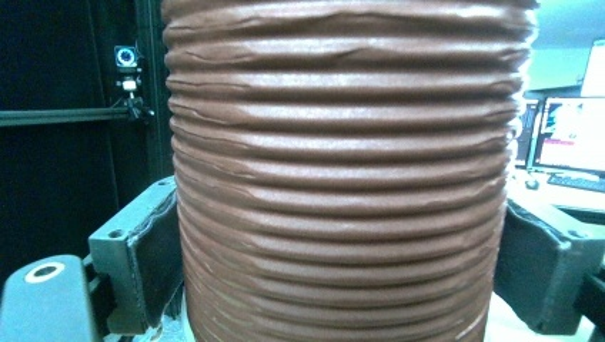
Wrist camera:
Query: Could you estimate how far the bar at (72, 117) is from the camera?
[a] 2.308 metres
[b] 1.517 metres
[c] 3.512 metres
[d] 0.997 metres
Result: d
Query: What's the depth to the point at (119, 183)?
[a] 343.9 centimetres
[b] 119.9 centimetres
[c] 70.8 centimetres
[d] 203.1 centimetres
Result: b
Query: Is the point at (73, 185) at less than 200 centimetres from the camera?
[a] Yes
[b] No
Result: a
